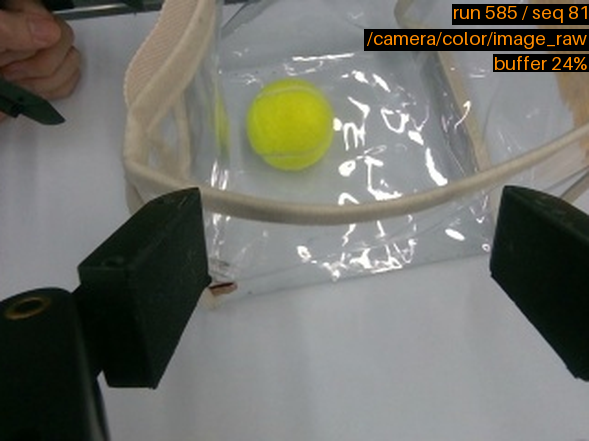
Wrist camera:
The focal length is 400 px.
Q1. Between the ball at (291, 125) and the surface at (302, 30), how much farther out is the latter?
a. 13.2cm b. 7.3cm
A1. b

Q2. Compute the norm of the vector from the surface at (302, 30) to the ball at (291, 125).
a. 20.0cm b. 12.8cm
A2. b

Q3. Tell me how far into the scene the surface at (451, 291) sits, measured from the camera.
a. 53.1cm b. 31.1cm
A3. b

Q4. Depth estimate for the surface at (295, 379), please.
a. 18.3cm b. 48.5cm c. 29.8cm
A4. c

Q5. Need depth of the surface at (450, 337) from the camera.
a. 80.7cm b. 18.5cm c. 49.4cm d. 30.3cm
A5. d

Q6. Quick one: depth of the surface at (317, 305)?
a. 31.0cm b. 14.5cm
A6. a

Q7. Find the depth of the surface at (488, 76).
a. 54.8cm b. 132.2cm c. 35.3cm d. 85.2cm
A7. c

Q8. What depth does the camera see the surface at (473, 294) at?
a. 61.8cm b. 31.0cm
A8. b

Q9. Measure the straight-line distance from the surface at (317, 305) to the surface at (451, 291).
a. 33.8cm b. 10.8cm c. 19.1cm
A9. b

